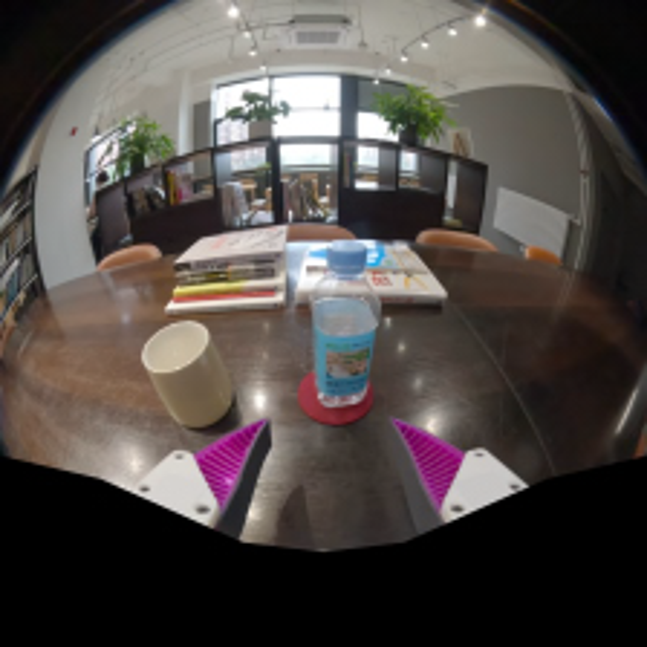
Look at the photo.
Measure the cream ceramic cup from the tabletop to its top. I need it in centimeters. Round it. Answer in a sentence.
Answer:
It's 9 cm tall.
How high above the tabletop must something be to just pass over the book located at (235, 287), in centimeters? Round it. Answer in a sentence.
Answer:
Its top is 4 cm up.
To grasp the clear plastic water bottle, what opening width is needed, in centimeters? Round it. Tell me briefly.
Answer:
Around 5 cm across.
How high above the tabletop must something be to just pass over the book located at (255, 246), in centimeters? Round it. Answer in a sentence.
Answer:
It reaches 8 cm.
